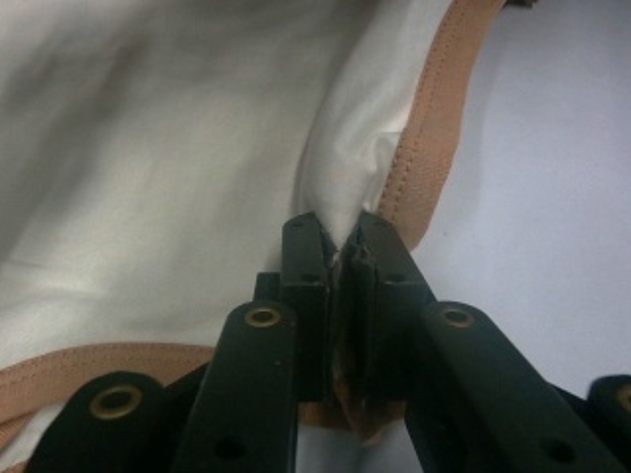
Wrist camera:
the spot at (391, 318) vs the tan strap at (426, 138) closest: spot at (391, 318)
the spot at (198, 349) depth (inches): 4
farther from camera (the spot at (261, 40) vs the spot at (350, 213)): spot at (261, 40)
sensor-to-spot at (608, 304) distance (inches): 4
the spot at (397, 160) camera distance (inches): 4
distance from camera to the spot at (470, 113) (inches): 5
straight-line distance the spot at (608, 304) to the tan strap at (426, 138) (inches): 2
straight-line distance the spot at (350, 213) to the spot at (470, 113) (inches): 2
